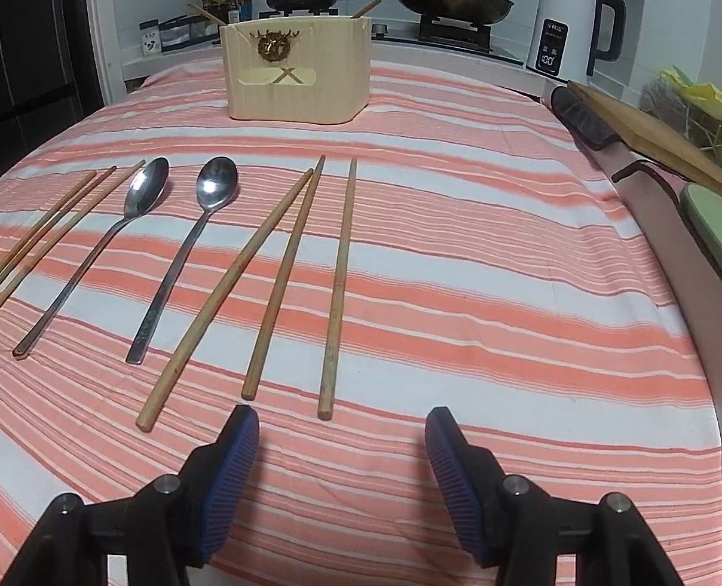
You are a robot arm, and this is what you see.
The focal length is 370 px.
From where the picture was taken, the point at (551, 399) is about 0.15 metres away.
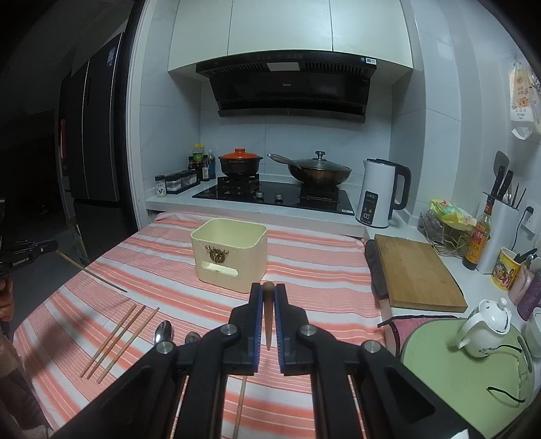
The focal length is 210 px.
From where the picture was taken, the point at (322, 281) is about 0.51 metres away.
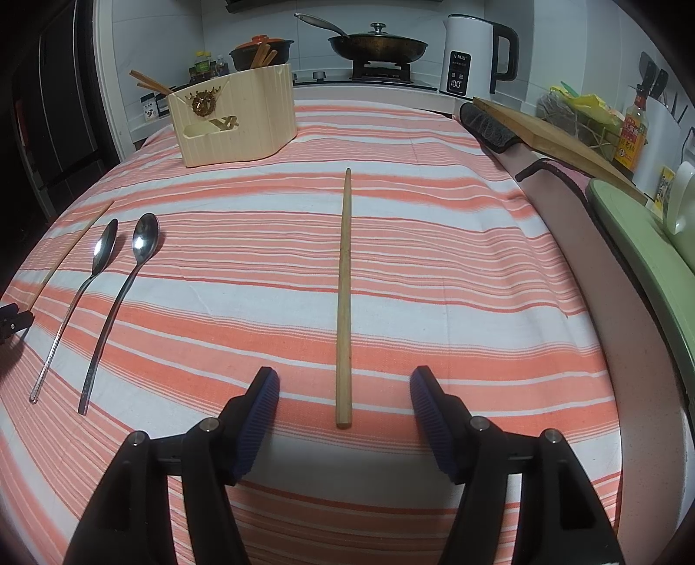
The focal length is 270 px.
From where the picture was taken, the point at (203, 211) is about 0.22 metres away.
